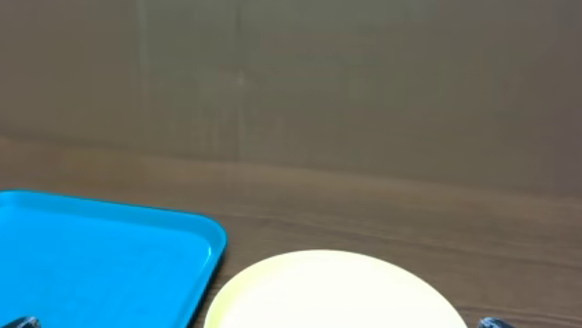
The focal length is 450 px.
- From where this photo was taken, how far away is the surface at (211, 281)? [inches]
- Roughly 15.6 in.
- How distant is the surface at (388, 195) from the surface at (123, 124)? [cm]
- Around 40.0 cm.
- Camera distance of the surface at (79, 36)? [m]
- It's roughly 0.621 m from the lens.
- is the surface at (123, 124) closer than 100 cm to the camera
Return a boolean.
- true
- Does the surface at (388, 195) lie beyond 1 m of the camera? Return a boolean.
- false
